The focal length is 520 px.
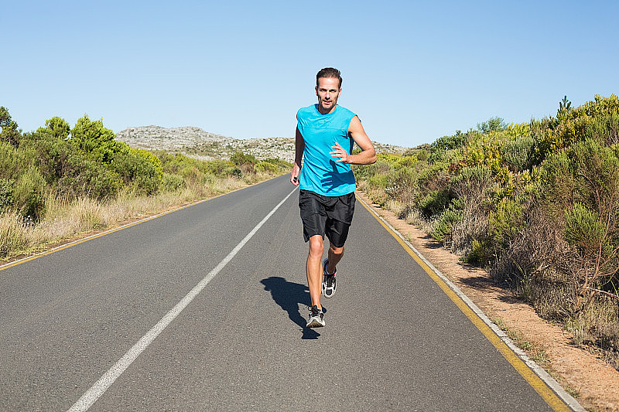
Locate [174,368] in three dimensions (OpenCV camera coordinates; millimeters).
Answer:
(-1092, 1315, 4242)

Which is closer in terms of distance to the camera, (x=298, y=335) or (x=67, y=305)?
(x=298, y=335)

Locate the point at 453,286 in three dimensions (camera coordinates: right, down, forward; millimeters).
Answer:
(1972, 1106, 7203)

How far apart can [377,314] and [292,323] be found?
3.21ft

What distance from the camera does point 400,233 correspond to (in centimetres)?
1303

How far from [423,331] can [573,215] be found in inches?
82.2

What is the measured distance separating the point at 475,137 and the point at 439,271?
11472 millimetres

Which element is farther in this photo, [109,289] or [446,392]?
[109,289]

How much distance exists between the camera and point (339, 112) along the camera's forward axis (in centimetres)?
485

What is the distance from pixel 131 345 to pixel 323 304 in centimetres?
233

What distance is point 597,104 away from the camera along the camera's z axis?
9.92 m

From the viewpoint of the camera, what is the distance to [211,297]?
6496 millimetres

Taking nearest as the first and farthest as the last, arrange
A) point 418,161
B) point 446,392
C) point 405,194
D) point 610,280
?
point 446,392, point 610,280, point 405,194, point 418,161

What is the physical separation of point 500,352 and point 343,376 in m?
1.52

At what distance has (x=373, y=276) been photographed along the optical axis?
784 centimetres

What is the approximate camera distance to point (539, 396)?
3.75m

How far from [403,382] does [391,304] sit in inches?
89.8

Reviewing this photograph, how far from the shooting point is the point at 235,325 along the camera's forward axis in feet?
17.7

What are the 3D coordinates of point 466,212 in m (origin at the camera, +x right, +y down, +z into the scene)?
(3.29, 0.15, 11.02)

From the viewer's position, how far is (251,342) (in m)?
4.86

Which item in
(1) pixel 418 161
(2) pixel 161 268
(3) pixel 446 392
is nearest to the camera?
(3) pixel 446 392

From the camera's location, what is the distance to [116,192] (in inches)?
741

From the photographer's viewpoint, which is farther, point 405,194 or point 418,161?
point 418,161
